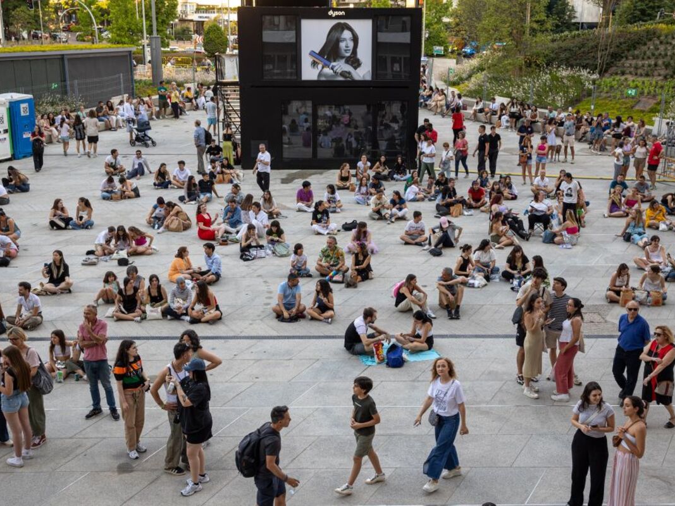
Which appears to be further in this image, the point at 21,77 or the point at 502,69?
the point at 502,69

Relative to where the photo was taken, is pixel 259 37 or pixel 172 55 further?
pixel 172 55

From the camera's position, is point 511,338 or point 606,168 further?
point 606,168

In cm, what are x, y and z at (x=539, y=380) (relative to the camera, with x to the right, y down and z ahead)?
(271, 171, 1144)

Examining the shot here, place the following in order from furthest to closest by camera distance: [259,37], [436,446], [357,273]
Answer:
[259,37] → [357,273] → [436,446]

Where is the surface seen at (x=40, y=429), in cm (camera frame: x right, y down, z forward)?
(-335, 200, 959)

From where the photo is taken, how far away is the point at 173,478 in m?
8.89

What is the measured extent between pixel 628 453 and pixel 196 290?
8029 millimetres

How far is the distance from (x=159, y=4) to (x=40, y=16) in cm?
1540

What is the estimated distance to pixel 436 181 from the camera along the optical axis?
22435mm

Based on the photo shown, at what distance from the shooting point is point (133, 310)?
13840 mm

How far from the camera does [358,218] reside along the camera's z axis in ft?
68.0

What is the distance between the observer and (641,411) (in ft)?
24.7

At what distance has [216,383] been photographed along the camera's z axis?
448 inches

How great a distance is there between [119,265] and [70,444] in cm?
756

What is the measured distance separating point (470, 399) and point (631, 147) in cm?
1704

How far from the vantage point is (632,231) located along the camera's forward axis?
60.8ft

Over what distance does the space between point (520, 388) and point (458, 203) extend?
10258 millimetres

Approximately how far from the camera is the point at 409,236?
18315mm

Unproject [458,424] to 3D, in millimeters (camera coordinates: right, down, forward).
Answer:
(1244, 1753, 8748)

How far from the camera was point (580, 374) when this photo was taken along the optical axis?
11.6 m

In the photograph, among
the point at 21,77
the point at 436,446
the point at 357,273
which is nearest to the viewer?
the point at 436,446

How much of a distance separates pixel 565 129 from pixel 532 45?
22.1 m
